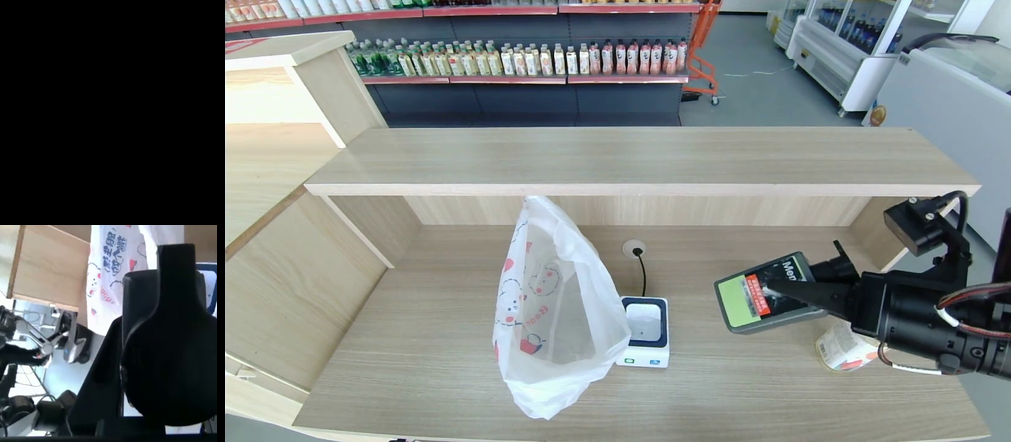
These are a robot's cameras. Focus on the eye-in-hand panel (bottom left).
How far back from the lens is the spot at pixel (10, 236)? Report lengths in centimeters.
78.9 centimeters.

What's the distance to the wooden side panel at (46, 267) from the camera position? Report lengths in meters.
0.778 meters.

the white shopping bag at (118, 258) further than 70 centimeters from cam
No.

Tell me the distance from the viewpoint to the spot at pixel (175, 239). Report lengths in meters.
0.380 meters.

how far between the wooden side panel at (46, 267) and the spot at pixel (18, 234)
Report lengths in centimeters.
13.0 centimeters.

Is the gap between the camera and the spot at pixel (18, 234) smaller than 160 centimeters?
Yes.

